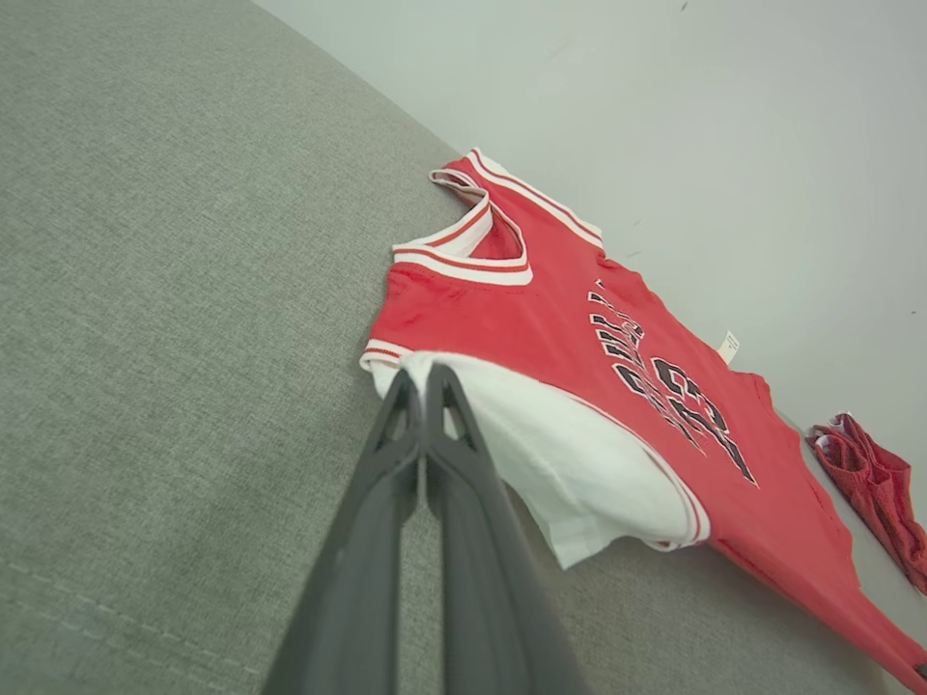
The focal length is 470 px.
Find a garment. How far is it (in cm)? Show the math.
Pixel: (867, 471)
Edges: (865, 523), (909, 489)
Apparent size = sqrt((909 - 865)^2 + (523 - 489)^2) = 56 px
True size: about 5.0 cm
Depth = focal length * true size / apparent size = 470 * 5.0 / 56 = 42.0 cm
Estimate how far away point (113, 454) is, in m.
0.134
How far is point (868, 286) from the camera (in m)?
0.624
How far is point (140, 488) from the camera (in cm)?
13.3
